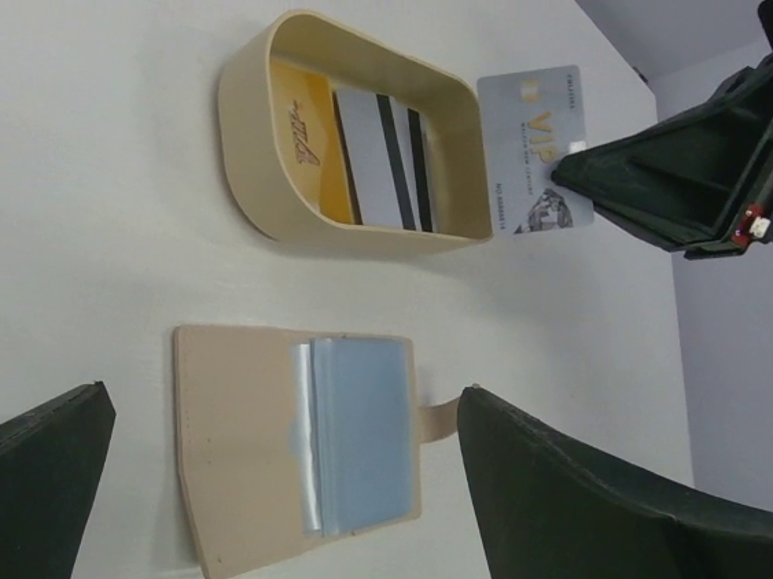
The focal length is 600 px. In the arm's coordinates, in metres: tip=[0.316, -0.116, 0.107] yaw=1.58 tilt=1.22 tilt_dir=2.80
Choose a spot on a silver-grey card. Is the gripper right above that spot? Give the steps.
Silver-grey card: pixel (533, 99)
Where the gripper would land: (107, 413)
Gap right in the picture ≈ 0.184 m
Gap up in the picture ≈ 0.169 m
Picture right, in the arm's axes = (cos(yaw), sin(yaw)) = (cos(1.58), sin(1.58)) = (-0.009, 1.000)
Picture up, in the arm's axes = (-sin(yaw), cos(yaw)) = (-1.000, -0.009)
Move = gap right × picture right + gap up × picture up = 0.184 × (-0.009, 1.000) + 0.169 × (-1.000, -0.009) = (-0.171, 0.182) m
Target = tip + move = (0.316, -0.116) + (-0.171, 0.182) = (0.145, 0.066) m
Distance to move = √((-0.171)² + 0.182²) = 0.250 m
Lined up (within 0.02 m)? 0.250 ≥ 0.02, so no
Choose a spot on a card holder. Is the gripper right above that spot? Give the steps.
Card holder: pixel (278, 500)
Where the gripper would land: (107, 413)
Gap right in the picture ≈ 0.084 m
Gap up in the picture ≈ -0.036 m
Picture right, in the arm's axes = (cos(yaw), sin(yaw)) = (cos(1.58), sin(1.58)) = (-0.009, 1.000)
Picture up, in the arm's axes = (-sin(yaw), cos(yaw)) = (-1.000, -0.009)
Move = gap right × picture right + gap up × picture up = 0.084 × (-0.009, 1.000) + (-0.036) × (-1.000, -0.009) = (0.035, 0.084) m
Target = tip + move = (0.316, -0.116) + (0.035, 0.084) = (0.351, -0.032) m
Distance to move = √(0.035² + 0.084²) = 0.091 m
Lined up (within 0.02 m)? 0.091 ≥ 0.02, so no
